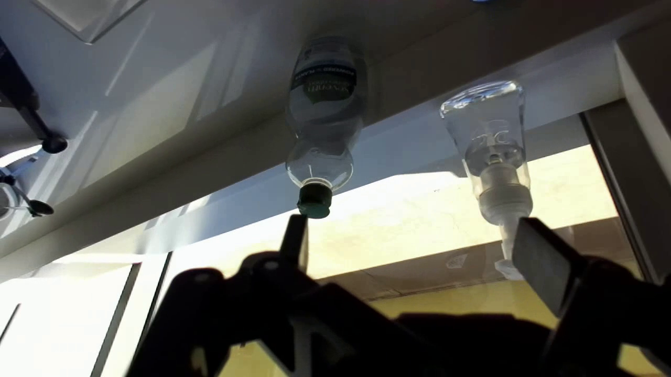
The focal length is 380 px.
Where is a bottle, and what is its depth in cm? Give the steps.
Location: (329, 81)
Endpoints: (287, 121), (359, 132)
Size in pixels = √((359 − 287)² + (132 − 121)²) = 73 px
True size ≈ 7.4 cm
Distance = focal length × true size ÷ size in pixels = 380 × 7.4 ÷ 73 = 38.5 cm
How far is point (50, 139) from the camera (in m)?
0.62
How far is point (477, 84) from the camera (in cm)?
37.2
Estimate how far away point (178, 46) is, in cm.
48.2
